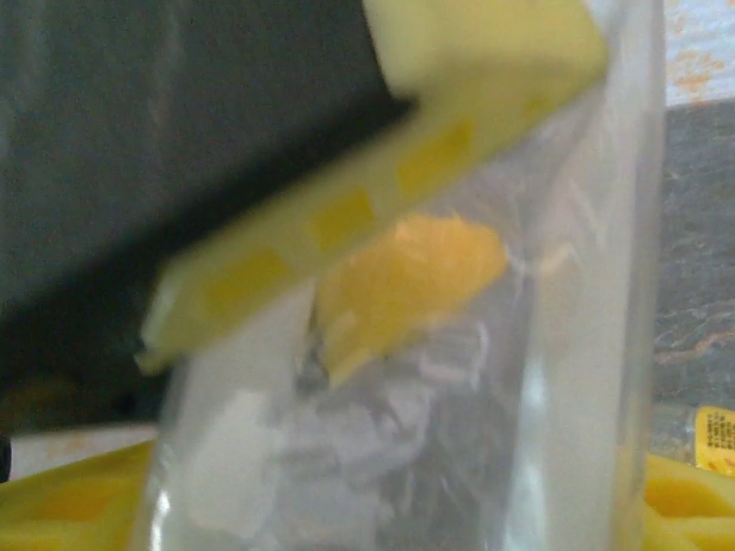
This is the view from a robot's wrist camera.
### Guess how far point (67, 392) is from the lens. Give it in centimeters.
approx. 5.6 centimeters

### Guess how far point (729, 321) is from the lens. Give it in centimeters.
approx. 34.1 centimeters

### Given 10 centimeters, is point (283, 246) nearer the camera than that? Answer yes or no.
yes

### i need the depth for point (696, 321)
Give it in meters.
approx. 0.356 meters

